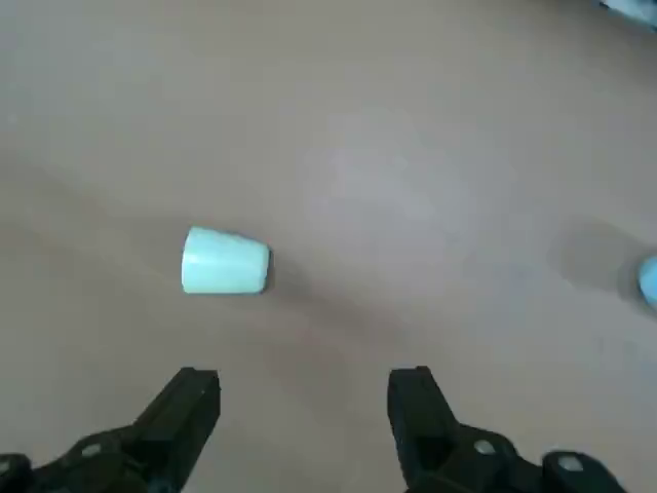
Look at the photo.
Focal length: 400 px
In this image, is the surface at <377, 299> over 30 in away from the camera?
no
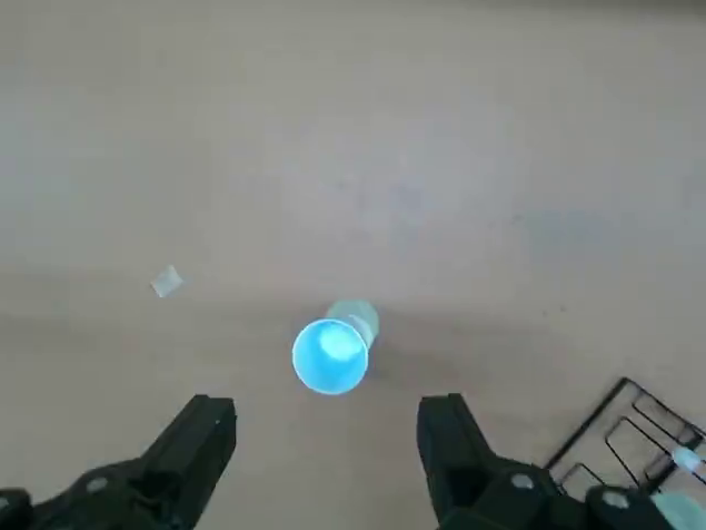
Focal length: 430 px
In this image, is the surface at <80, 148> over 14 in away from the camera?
yes
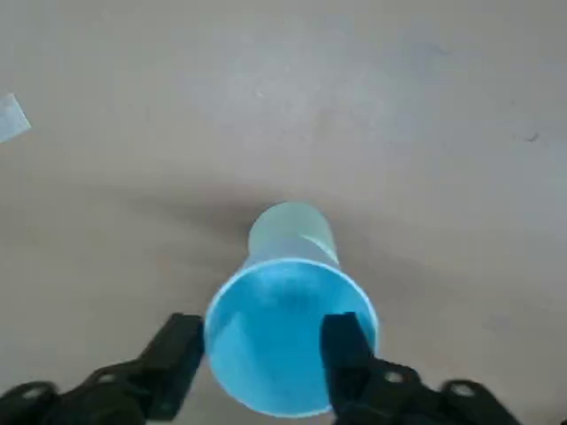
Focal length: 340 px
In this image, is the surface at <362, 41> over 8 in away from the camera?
yes
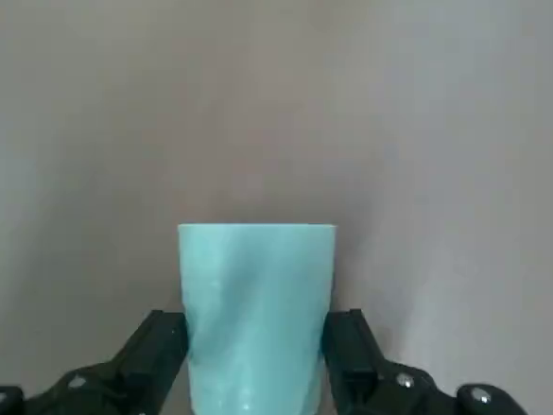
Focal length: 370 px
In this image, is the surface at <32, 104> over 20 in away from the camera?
no
